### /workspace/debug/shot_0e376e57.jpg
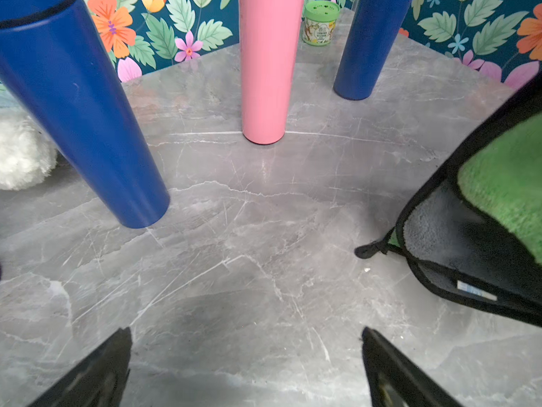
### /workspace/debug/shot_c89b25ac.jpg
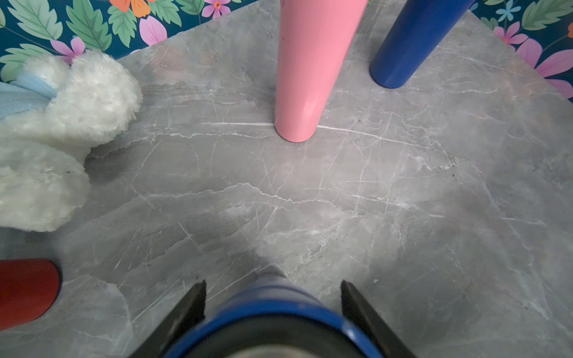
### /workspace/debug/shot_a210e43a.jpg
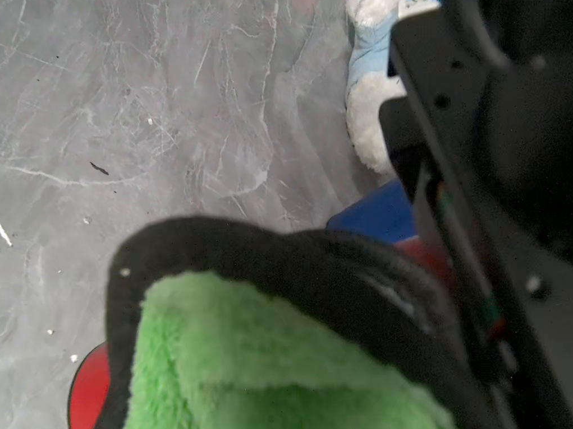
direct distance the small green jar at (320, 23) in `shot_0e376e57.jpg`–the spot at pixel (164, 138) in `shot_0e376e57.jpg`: 387 millimeters
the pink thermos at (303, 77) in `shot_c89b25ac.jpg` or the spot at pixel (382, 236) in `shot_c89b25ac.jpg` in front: the pink thermos at (303, 77) in `shot_c89b25ac.jpg`
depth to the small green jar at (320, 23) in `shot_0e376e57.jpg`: 490 millimeters
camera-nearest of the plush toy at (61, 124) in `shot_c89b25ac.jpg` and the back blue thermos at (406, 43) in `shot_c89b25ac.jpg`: the plush toy
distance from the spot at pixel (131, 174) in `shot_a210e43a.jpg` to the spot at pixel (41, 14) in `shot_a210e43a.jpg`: 150 millimeters
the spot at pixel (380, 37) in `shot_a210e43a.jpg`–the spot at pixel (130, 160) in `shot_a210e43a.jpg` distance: 282 millimeters
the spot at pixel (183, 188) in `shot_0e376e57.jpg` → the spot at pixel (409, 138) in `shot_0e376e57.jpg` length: 335 millimeters
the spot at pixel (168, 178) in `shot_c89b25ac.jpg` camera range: 269 millimeters
